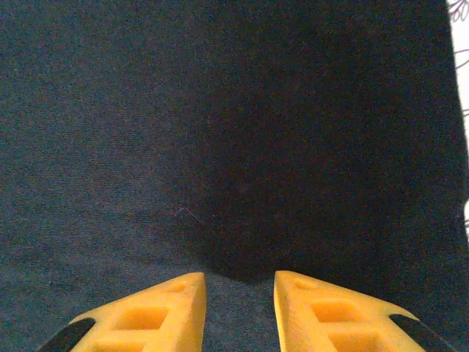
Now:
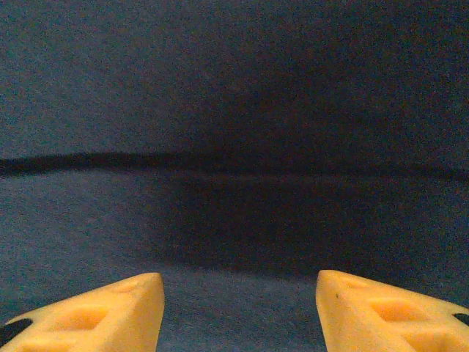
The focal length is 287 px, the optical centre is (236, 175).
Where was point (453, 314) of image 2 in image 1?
on the gripper
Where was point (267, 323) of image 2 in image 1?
out of view
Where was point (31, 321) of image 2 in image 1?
on the gripper
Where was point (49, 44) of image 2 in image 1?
out of view
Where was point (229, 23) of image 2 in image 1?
out of view
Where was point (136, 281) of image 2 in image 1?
on the gripper
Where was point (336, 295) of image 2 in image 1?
on the gripper
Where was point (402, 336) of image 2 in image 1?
on the gripper
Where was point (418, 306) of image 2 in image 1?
on the gripper
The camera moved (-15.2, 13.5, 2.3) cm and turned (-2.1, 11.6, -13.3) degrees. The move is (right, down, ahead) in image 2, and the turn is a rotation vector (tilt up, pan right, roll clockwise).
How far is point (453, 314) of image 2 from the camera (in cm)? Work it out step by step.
Same point in image 1: it moves with the camera, so can't triangulate
Depth: about 6.2 cm
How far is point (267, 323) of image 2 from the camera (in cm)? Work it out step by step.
Same point in image 1: out of view, so can't triangulate
Depth: about 11.4 cm
